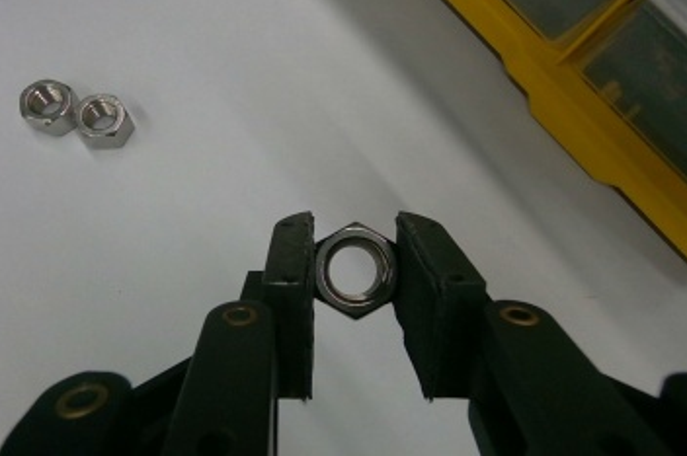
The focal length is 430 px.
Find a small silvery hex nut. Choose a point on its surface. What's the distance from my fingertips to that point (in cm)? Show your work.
Where the fingertips would meet: pixel (352, 246), depth ≈ 11.2 cm
Small silvery hex nut: pixel (47, 100), depth ≈ 18.8 cm
Ahead = object depth − fingertip depth = 18.8 − 11.2 = 7.6 cm
Right of the fingertips ≈ -13.0 cm
Down from the fingertips ≈ -6.1 cm
Distance = √(ahead² + right² + down²) = √(7.6² + (-13.0)² + (-6.1)²) = 16.2 cm
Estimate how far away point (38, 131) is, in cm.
18.9
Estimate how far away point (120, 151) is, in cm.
19.1
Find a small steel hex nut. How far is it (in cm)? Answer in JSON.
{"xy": [356, 304], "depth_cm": 9.0}
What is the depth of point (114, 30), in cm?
20.8
